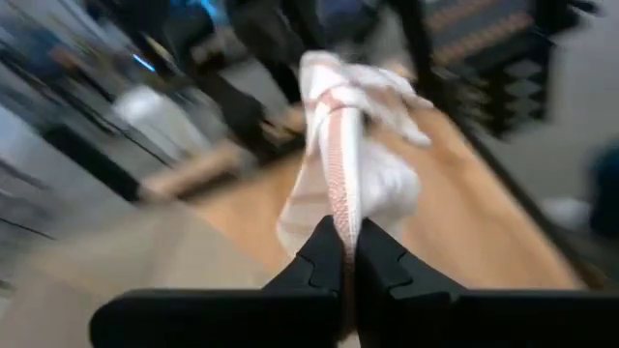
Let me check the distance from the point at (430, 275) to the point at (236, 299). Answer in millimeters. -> Approximately 44 millimeters.
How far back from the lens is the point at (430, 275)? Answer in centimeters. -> I'd say 6.4 centimeters.
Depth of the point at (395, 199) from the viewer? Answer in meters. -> Maybe 0.116 meters.
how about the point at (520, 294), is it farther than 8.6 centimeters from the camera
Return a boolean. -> false
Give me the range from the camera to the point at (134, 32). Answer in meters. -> 0.507 meters.
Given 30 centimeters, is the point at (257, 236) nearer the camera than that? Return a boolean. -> false
